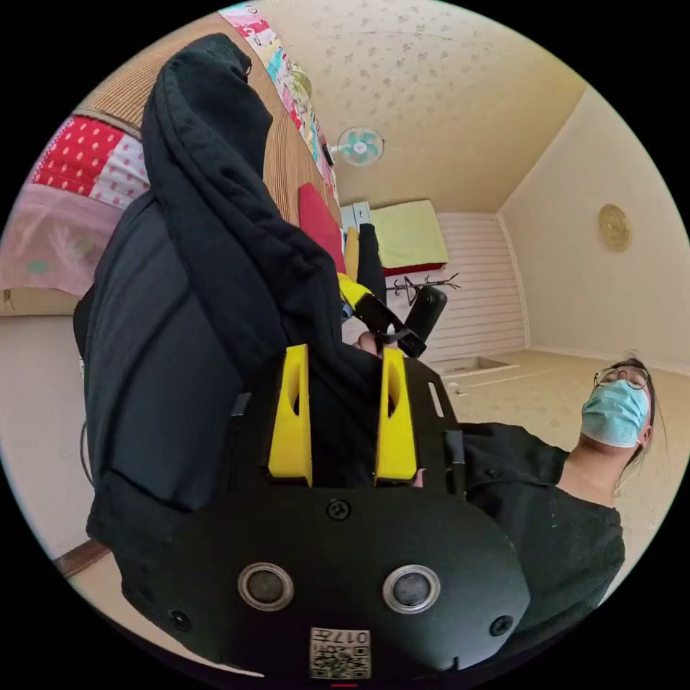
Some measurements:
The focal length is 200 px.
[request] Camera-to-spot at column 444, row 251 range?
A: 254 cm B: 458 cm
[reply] A
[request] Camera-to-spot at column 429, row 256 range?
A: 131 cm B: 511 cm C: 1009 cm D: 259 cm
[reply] D
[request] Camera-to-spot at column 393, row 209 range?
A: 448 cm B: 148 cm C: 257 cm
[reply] C
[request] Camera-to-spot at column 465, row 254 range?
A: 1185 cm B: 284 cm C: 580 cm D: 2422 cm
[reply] B
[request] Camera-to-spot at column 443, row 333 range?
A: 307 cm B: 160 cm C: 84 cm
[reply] A
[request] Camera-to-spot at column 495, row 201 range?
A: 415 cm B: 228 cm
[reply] B
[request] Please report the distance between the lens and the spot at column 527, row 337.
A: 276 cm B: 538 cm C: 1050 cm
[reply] A
